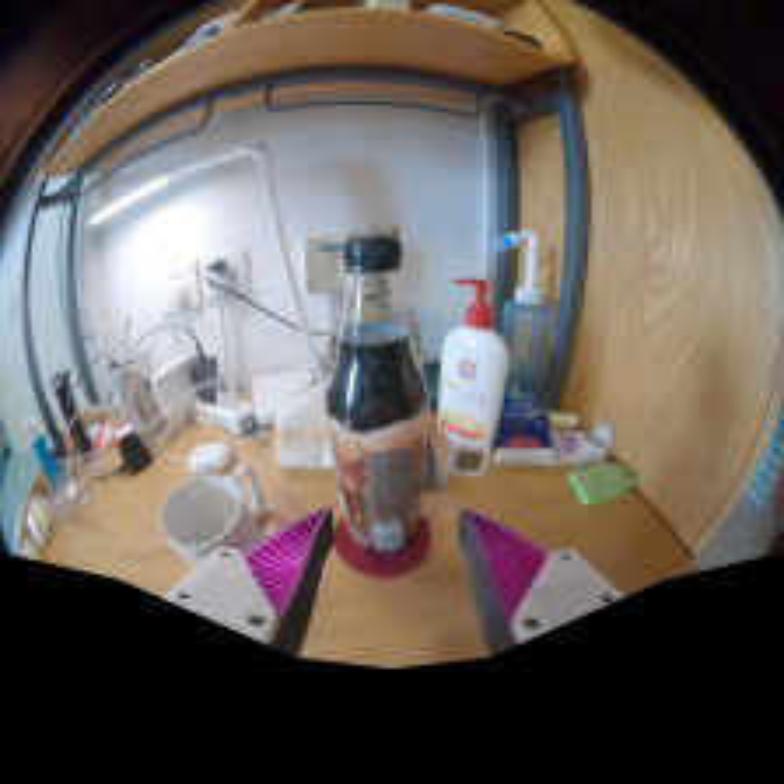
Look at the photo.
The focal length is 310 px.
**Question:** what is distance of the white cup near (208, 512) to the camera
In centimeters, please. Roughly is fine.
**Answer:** 23 centimeters, roughly.

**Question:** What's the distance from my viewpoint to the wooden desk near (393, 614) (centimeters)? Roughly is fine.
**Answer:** About 19 centimeters.

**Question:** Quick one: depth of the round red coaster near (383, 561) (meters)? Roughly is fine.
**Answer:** Looks like 0.23 meters.

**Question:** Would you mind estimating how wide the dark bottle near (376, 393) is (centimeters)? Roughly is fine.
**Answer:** Around 5 centimeters across.

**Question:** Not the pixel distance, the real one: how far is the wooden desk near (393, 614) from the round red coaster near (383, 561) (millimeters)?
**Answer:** About 51 millimeters, straight-line.

